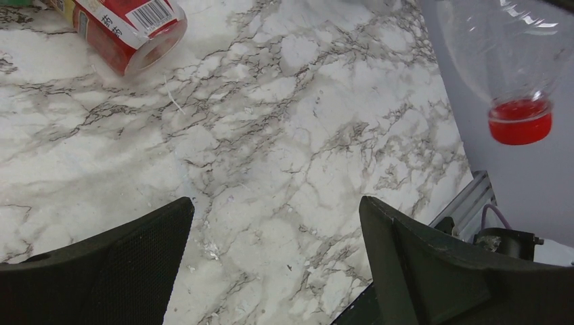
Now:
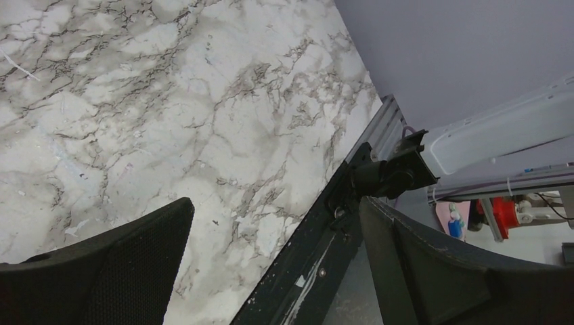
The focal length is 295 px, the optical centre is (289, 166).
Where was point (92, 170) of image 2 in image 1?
[202, 195]
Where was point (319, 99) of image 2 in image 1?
[408, 164]
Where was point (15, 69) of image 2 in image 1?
[172, 103]
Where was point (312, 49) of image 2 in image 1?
[410, 114]
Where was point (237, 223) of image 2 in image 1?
[308, 273]
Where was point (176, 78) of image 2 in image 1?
[285, 125]
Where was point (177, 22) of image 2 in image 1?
[296, 76]
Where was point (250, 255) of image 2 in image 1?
[313, 309]
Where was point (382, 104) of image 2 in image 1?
[473, 179]
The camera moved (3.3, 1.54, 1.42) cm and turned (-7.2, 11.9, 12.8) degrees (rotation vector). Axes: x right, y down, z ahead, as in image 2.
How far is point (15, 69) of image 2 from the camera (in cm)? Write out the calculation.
Match in image 1: (172, 103)
Lens distortion: small
Without the rotation = (172, 103) rotated by (7.2, -11.9, -12.8) degrees = (70, 93)
Shift in x = 70 − 15 = 55 px
Pixels from centre = 70 − 289 = -219 px
Depth = (focal length × move right − pixels from centre × move ahead) ÷ shift = (295 × 3.3 − (-219) × 1.42) ÷ 55 = (973.5 − (-310.98)) ÷ 55 = 1284.48 ÷ 55 = 23.4 cm
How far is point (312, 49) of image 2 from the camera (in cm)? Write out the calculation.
Match in image 1: (410, 114)
Lens distortion: small
Without the rotation = (410, 114) rotated by (7.2, -11.9, -12.8) degrees = (329, 60)
Shift in x = 329 − 312 = 17 px
Pixels from centre = 329 − 289 = 40 px
Depth = (focal length × move right − pixels from centre × move ahead) ÷ shift = (295 × 3.3 − 40 × 1.42) ÷ 17 = (973.5 − 56.8) ÷ 17 = 916.7 ÷ 17 = 53.9 cm
